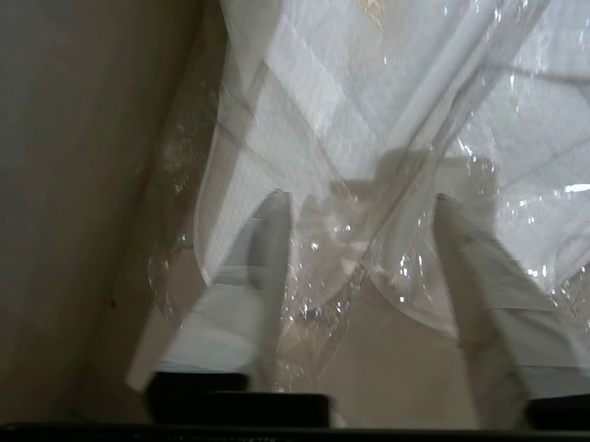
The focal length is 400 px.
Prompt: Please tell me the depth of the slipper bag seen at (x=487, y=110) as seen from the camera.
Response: 22.1 centimeters

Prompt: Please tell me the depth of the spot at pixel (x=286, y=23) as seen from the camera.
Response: 20.6 centimeters

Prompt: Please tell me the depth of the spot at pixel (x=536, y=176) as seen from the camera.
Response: 22.6 centimeters

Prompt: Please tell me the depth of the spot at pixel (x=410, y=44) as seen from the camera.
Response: 19.9 centimeters

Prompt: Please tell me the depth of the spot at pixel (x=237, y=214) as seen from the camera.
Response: 25.1 centimeters

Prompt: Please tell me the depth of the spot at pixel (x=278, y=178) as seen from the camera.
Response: 24.3 centimeters

